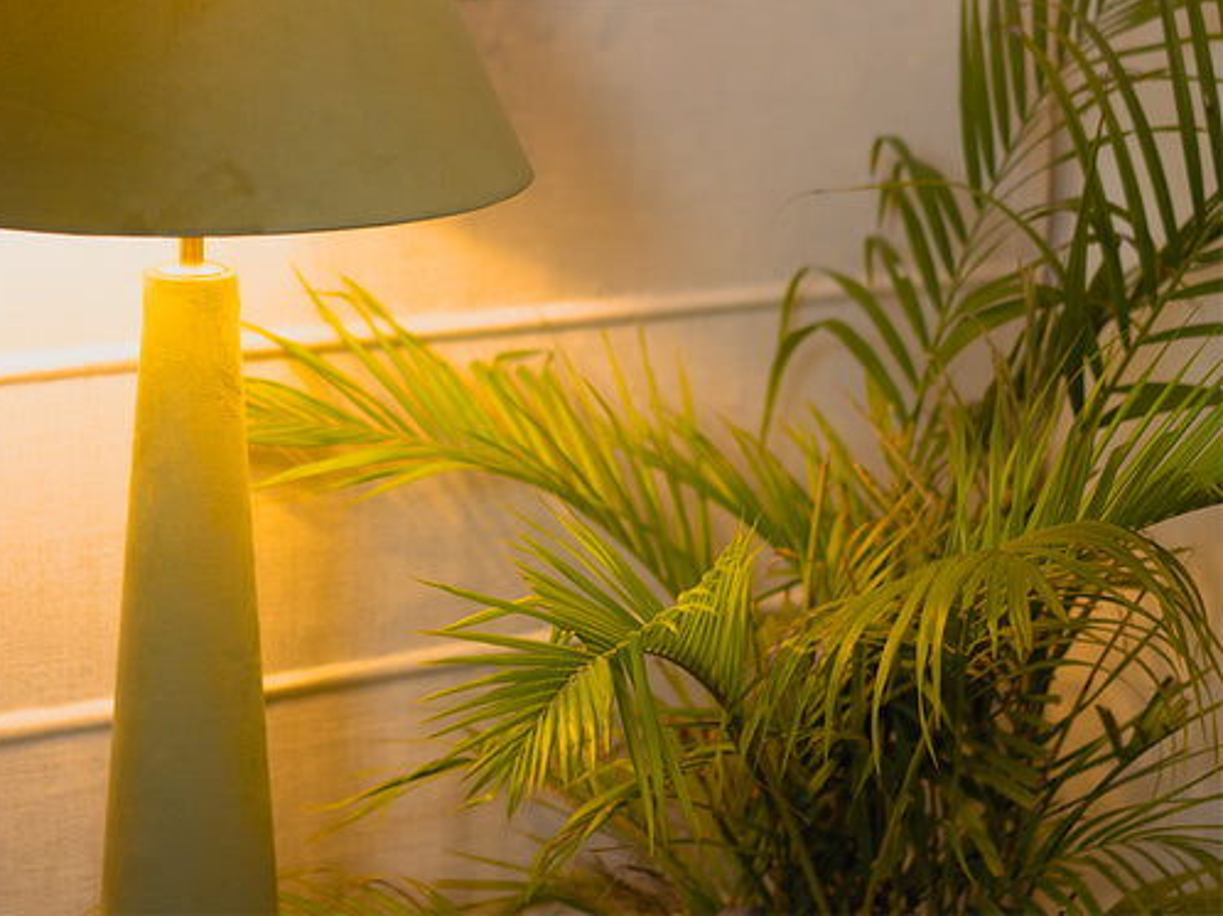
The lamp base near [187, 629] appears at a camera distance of 1.68 meters.
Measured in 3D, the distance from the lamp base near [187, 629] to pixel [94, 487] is 0.30 meters.
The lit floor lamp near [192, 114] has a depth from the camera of 1.51 meters.
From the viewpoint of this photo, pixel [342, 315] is 2.00 meters away.
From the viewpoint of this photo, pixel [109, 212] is 1.50 meters away.
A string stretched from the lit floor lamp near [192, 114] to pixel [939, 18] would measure 0.83 meters.
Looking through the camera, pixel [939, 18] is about 2.15 meters away.
